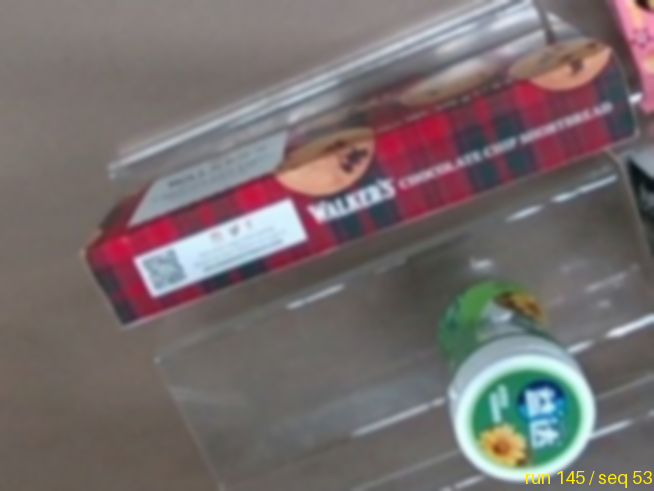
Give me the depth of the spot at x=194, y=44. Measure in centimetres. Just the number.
50.1
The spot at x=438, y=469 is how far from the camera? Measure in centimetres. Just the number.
57.4
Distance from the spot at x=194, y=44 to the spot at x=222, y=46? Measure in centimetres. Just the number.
1.4
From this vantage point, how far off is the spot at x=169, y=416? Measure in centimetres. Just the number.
56.9
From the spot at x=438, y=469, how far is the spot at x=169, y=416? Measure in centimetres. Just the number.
15.9
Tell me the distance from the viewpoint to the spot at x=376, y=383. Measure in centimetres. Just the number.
55.6
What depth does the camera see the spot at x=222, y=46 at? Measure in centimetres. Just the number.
50.2
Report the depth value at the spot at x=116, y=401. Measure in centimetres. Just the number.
56.6
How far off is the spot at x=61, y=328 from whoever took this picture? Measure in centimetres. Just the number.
55.2
